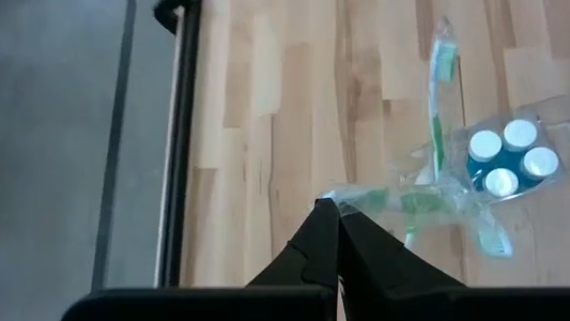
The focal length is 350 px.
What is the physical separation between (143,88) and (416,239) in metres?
1.706

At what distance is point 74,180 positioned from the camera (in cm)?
184.9

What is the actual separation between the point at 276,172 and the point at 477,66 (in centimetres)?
26.3

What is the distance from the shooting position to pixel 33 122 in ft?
6.816

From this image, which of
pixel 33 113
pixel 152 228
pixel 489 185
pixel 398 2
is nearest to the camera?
pixel 489 185

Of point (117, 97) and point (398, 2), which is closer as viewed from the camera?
point (398, 2)

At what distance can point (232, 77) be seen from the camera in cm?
49.6

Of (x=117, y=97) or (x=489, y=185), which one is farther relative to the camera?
(x=117, y=97)

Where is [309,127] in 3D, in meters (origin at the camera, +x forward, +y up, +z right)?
(0.435, 0.041, 0.031)

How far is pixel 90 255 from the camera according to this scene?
170.5cm

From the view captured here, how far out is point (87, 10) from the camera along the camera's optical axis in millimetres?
2084

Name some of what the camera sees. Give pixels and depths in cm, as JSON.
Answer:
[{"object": "blue bottles", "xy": [509, 159], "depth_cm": 26.8}]

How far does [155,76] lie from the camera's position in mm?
1752

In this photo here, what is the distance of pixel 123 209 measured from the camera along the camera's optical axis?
5.485ft

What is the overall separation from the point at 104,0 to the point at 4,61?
86.6cm

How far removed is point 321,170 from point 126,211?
148.8 cm

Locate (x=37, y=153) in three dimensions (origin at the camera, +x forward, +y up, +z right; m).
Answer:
(2.010, 0.040, -1.389)

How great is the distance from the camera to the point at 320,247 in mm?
74
